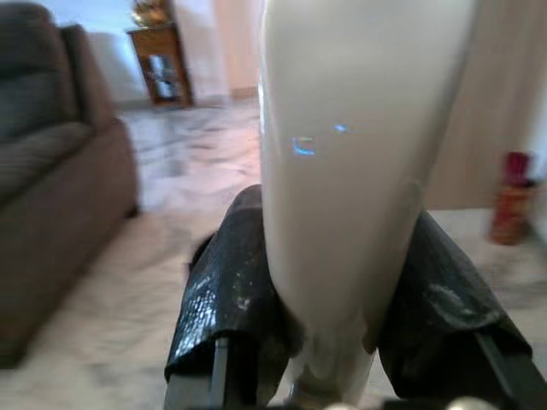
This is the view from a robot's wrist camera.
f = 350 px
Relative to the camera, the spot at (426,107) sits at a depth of 7 centimetres.
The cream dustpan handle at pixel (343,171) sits 7 centimetres from the camera.
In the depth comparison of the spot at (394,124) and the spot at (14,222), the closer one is the spot at (394,124).
